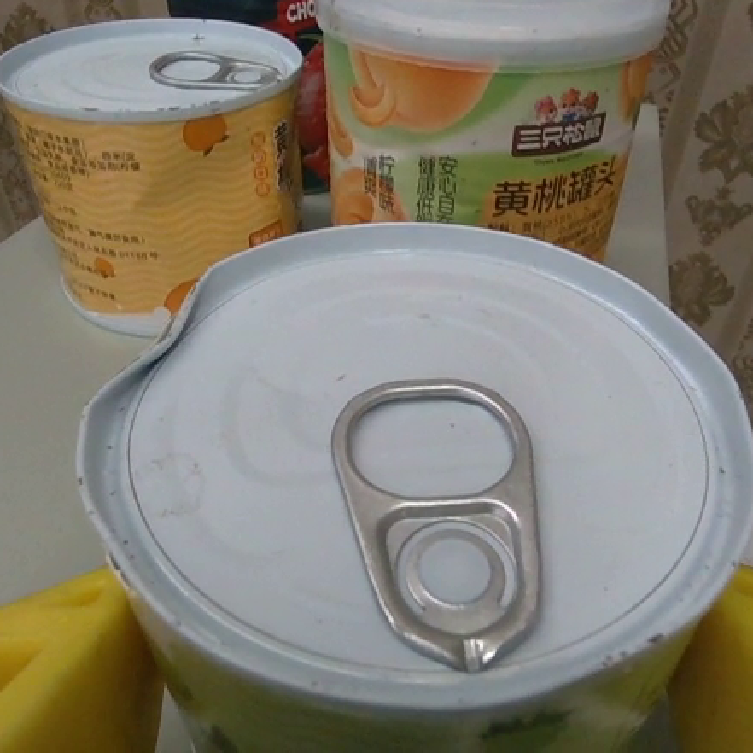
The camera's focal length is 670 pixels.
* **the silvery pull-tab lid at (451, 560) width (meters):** 0.017
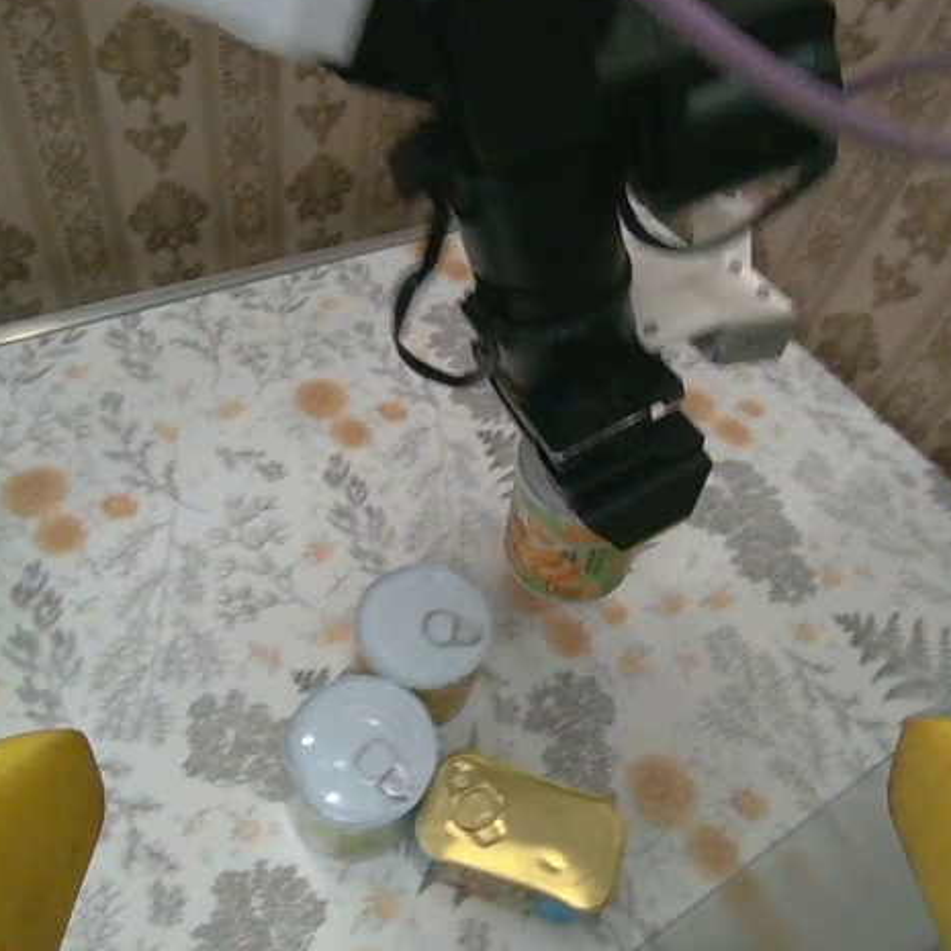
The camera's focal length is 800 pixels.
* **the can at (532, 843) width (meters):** 0.061
